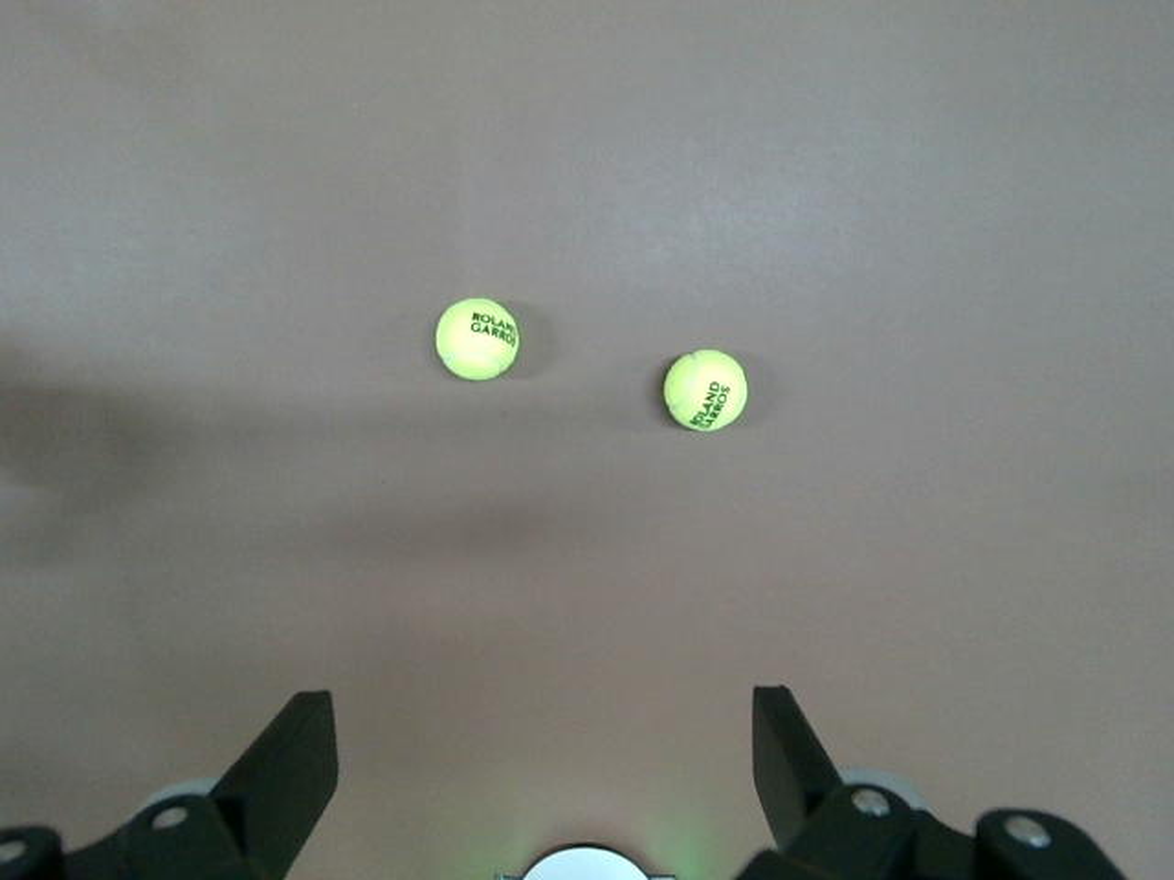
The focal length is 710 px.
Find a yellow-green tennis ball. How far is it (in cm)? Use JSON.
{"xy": [474, 330], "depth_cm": 56.7}
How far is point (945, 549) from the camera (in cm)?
65.9
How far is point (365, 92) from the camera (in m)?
0.591
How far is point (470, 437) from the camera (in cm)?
64.7
